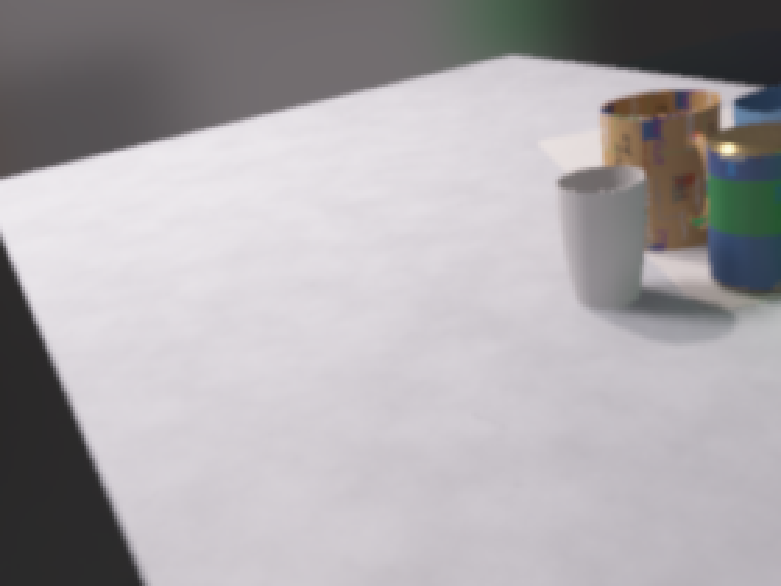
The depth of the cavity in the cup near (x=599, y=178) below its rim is 3.4 in.
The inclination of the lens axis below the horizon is 22°.
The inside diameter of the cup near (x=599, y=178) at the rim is 2.5 in.
